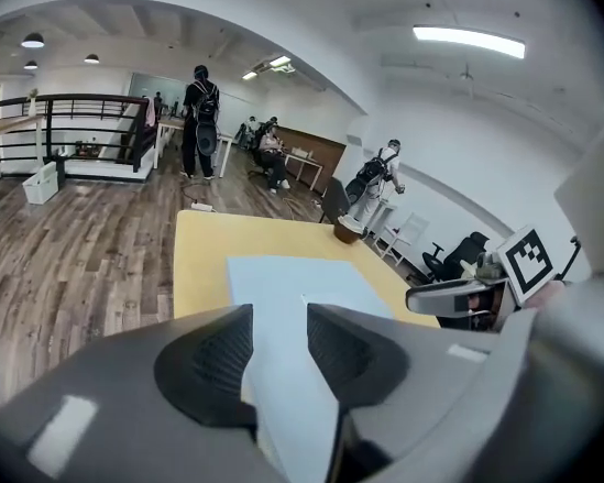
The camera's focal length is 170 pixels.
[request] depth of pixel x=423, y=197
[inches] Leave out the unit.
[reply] 102.0
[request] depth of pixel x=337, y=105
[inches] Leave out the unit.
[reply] 140.5
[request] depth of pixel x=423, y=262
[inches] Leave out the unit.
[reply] 106.5
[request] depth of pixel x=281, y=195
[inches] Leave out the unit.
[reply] 122.2
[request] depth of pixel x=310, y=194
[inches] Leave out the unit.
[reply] 161.6
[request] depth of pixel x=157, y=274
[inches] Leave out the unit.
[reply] 33.5
